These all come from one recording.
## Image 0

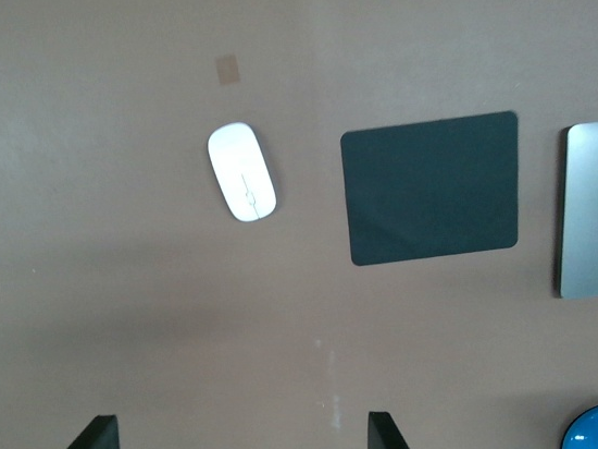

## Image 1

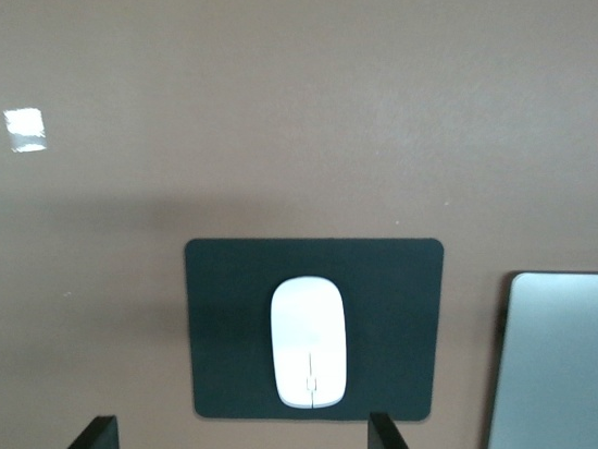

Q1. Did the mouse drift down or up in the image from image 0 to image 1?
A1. down

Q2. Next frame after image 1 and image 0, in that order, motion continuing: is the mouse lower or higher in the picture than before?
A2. higher

